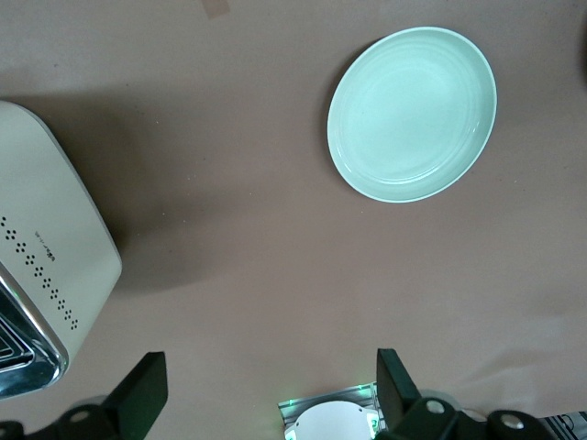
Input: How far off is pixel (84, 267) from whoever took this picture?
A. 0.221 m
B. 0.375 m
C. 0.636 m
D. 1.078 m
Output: B.
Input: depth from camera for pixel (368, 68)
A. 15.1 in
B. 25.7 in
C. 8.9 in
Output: A.
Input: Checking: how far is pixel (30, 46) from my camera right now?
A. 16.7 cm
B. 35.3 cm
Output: B.
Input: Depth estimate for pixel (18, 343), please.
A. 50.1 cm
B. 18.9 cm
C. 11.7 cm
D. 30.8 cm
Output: D.
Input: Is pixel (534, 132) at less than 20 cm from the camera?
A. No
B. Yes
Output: A.
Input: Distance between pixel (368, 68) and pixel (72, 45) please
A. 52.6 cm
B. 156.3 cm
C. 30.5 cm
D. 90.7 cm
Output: C.
